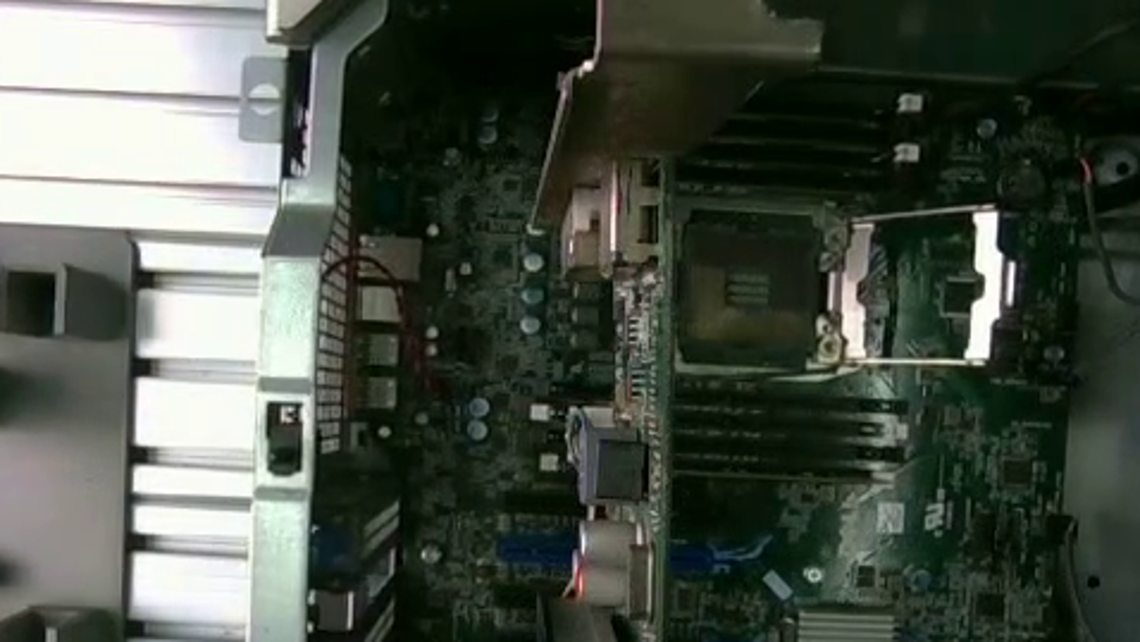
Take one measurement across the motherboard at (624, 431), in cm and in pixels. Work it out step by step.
True span ~ 30.0 cm
Opposite edges: (370, 420), (1066, 451)
Apparent span = sqrt((1066 - 370)**2 + (451 - 420)**2) = 697 px
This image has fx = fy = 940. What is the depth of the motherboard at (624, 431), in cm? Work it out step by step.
Depth = focal length * true span / apparent span = 940 * 30.0 / 697 = 40.5 cm
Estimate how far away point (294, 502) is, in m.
0.26
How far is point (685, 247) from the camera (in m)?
0.40
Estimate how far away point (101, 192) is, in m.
0.42
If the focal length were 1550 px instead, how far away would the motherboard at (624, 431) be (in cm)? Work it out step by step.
Depth = focal length * true span / apparent span = 1550 * 30.0 / 697 = 66.7 cm
